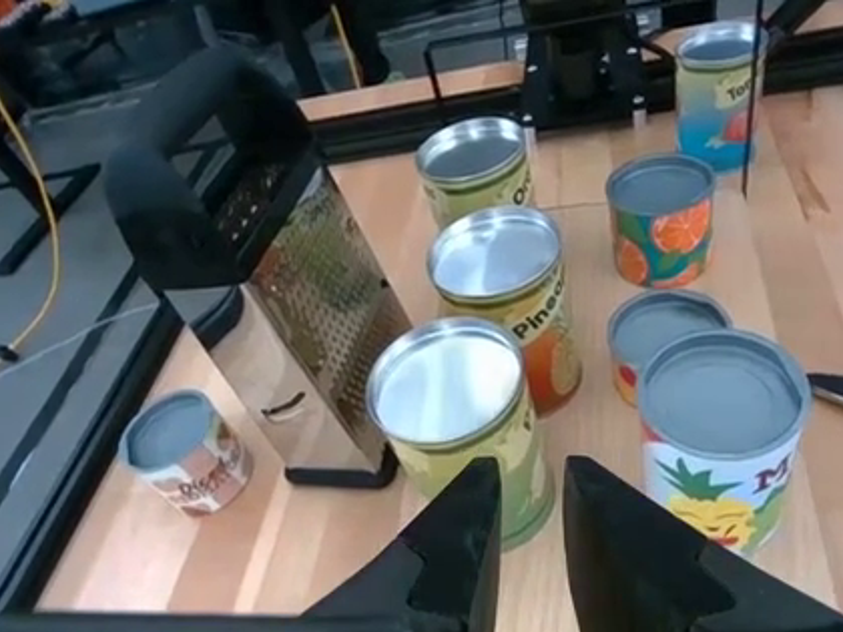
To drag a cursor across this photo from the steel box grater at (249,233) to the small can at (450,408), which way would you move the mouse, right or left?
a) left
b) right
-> b
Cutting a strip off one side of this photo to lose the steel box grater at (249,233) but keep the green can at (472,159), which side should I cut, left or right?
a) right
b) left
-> b
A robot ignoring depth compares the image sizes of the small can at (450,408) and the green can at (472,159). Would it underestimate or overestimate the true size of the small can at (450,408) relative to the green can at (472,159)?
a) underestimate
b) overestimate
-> b
